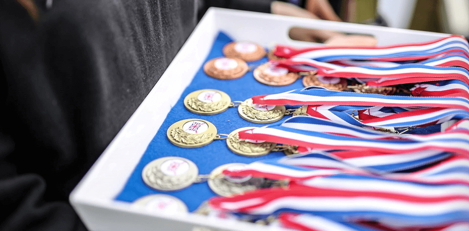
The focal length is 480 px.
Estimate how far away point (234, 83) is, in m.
0.59
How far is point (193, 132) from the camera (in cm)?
49.5
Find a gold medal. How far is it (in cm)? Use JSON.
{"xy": [231, 182], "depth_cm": 43.8}
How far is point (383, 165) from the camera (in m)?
0.43
